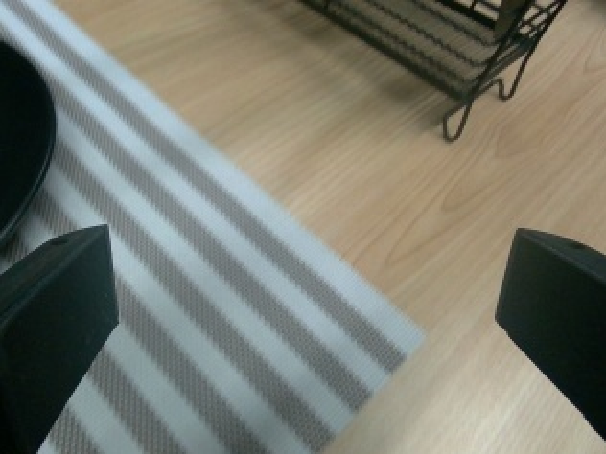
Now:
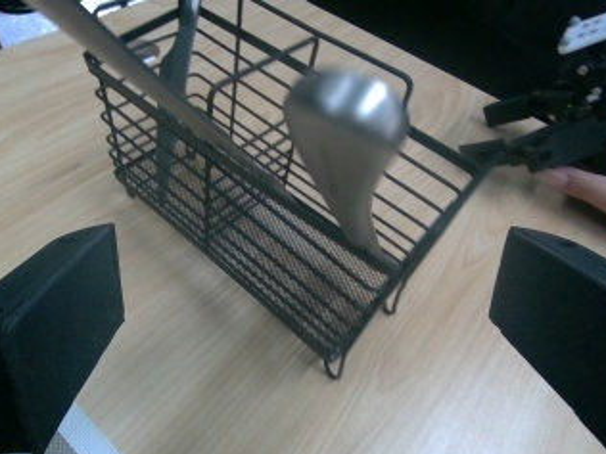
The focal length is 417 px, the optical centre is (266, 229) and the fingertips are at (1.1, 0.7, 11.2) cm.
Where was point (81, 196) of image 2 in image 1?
out of view
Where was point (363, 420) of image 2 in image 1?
[480, 178]
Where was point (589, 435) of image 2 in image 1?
out of view
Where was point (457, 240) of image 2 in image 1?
[577, 49]
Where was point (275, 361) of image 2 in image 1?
[390, 122]
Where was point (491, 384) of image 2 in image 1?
out of view
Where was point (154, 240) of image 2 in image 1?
[264, 24]
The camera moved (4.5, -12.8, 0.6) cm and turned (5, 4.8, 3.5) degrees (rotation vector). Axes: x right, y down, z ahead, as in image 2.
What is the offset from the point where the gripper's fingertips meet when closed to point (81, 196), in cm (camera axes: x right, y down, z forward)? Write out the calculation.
In image 1: out of view, so can't triangulate
Depth ≈ 31.6 cm
Right of the camera = (x − centre x) × depth / focal length = (81 − 266) × 31.6 / 417 = -14.0 cm
Down from the camera = (y − centre y) × depth / focal length = (196 − 229) × 31.6 / 417 = -2.5 cm
From the fingertips = (right, down, depth) − fingertips = (-14.0, -2.5, 31.6) − (1.1, 0.7, 11.2) = (-15.1, -3.2, 20.4) cm
Is that point where the fingertips would close? no
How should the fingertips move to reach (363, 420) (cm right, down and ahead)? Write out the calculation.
In image 1: (480, 178)
Lens distortion: small
With the camera's turn undone = (480, 178) rotated by (-5, -4.8, -3.5) degrees = (434, 205)
Parallax in y = 205 − 420 = -215 px
Pixels from centre = 205 − 229 = -24 px
Depth = (focal length × move down − pixels from centre × move ahead) / parallax = (417 × (-12.8) − (-24) × 0.6) / (-215) = (-5337.6 − (-14.4)) / (-215) = -5323.2 / (-215) = 24.8 cm
Right of the camera = (x − centre x) × depth / focal length = (363 − 266) × 24.8 / 417 = 5.8 cm
Down from the camera = (y − centre y) × depth / focal length = (420 − 229) × 24.8 / 417 = 11.4 cm
From the fingertips = (right, down, depth) − fingertips = (5.8, 11.4, 24.8) − (1.1, 0.7, 11.2) = (4.7, 10.7, 13.6) cm
Is that point where the fingertips would close? no
